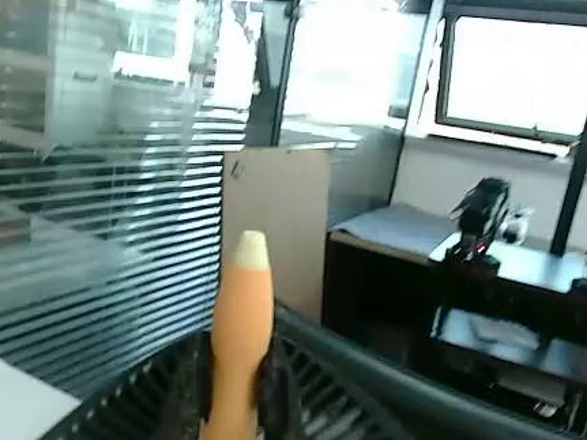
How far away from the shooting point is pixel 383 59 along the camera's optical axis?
191.2cm

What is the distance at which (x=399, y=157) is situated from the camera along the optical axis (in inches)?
88.13

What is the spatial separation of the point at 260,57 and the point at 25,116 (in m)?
0.611

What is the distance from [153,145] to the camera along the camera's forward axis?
1128 mm

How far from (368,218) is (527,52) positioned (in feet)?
2.599

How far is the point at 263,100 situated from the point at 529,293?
0.777 meters

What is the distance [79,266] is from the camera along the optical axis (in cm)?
104.0

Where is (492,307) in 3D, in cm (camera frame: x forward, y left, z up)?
(153.9, -49.0, -21.6)

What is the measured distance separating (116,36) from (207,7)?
24.3 centimetres

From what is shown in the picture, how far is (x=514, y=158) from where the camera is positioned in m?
2.150

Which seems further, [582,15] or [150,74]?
[582,15]

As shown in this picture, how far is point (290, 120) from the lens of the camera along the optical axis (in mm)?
1522

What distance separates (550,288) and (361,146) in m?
0.717

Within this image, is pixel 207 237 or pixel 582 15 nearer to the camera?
pixel 207 237

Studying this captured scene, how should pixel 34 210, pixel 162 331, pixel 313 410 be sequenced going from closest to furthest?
pixel 313 410 < pixel 34 210 < pixel 162 331

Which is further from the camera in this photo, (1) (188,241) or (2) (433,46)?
(2) (433,46)

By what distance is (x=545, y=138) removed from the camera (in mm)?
2162

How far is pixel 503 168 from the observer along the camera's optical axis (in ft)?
7.096

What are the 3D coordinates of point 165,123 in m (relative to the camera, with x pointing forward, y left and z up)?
(1.149, 0.240, 0.181)

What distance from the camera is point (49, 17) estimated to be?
0.882 meters

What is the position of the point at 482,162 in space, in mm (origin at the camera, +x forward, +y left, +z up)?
(2179, -652, 196)

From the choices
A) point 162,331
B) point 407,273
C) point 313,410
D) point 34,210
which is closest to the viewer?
point 313,410

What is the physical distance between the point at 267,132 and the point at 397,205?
3.184ft
